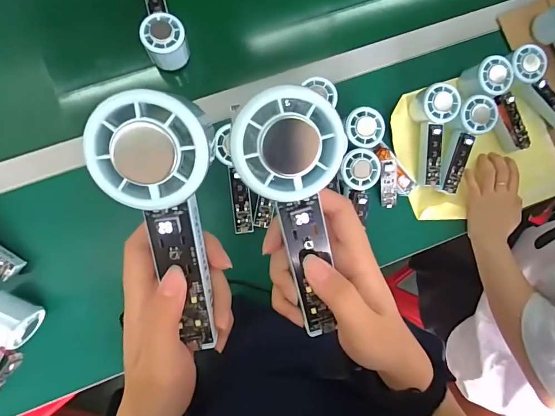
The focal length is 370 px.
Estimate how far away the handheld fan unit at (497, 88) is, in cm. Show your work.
Opposite edges: (486, 57), (509, 152)
Real size ~ 15.4 cm
Size in the image = sqrt((509 - 486)**2 + (152 - 57)**2) = 98 px
Depth = focal length * real size / size in the image = 370 * 15.4 / 98 = 58.1 cm
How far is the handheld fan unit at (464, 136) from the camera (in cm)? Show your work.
Opposite edges: (490, 97), (437, 189)
Real size ~ 16.5 cm
Size in the image = sqrt((490 - 437)**2 + (189 - 97)**2) = 106 px
Depth = focal length * real size / size in the image = 370 * 16.5 / 106 = 57.6 cm
